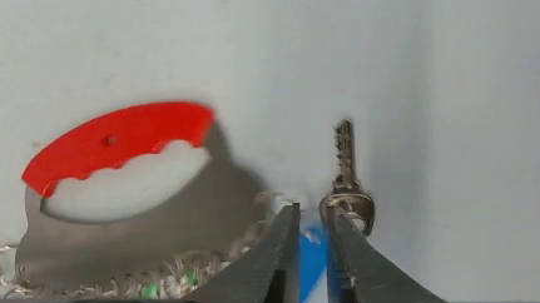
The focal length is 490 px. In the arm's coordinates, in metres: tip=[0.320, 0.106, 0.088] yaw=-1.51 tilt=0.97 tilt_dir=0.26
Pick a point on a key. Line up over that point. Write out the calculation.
Key: at (348, 195)
Going straight down, the gripper lands at: (361, 207)
Error right in the picture ≈ -0.007 m
Error up in the picture ≈ 0.005 m
Picture right, in the arm's axes = (cos(yaw), sin(yaw)) = (cos(-1.51), sin(-1.51)) = (0.061, -0.998)
Picture up, in the arm's axes = (-sin(yaw), cos(yaw)) = (0.998, 0.061)
Move = error right × picture right + error up × picture up = -0.007 × (0.061, -0.998) + 0.005 × (0.998, 0.061) = (0.005, 0.007) m
Target = tip + move = (0.320, 0.106) + (0.005, 0.007) = (0.325, 0.113) m
Distance to move = √(0.005² + 0.007²) = 0.009 m
Lined up before the move (within 0.02 m)? 0.009 < 0.02, so yes
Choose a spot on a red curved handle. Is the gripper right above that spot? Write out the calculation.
Red curved handle: at (123, 134)
Going straight down, the gripper lands at: (361, 207)
Error right in the picture ≈ -0.126 m
Error up in the picture ≈ 0.038 m
Picture right, in the arm's axes = (cos(yaw), sin(yaw)) = (cos(-1.51), sin(-1.51)) = (0.061, -0.998)
Picture up, in the arm's axes = (-sin(yaw), cos(yaw)) = (0.998, 0.061)
Move = error right × picture right + error up × picture up = -0.126 × (0.061, -0.998) + 0.038 × (0.998, 0.061) = (0.030, 0.128) m
Target = tip + move = (0.320, 0.106) + (0.030, 0.128) = (0.350, 0.234) m
Distance to move = √(0.030² + 0.128²) = 0.131 m
Lined up (within 0.02 m)? 0.131 ≥ 0.02, so no
